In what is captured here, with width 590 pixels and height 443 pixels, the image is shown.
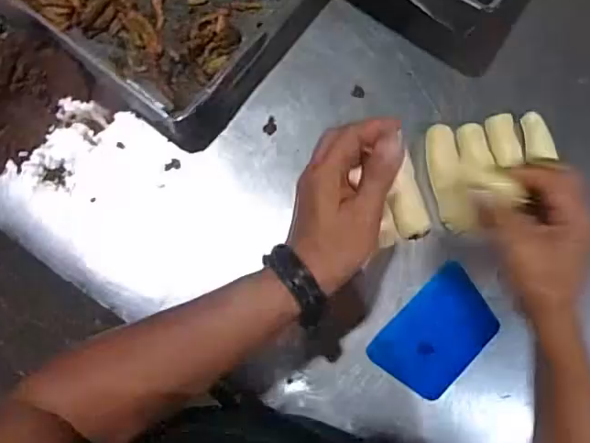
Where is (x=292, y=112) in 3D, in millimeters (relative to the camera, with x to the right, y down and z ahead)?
(-3, -113, 579)

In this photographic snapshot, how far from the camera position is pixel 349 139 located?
0.388m

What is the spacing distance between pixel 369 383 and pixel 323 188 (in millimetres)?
244

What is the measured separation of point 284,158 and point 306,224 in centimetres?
19.6

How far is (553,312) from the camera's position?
1.213 ft

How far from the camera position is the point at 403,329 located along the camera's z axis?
21.51 inches

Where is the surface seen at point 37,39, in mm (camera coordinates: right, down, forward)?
(-273, -183, 526)

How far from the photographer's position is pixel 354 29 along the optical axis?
0.604 metres

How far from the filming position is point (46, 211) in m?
0.524

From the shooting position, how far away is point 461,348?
54.2cm

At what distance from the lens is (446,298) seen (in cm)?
55.4

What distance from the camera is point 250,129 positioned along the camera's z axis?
0.566 meters

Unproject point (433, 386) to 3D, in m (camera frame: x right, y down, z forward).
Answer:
(0.135, 0.167, 0.536)

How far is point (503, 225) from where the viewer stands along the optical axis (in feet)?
1.247
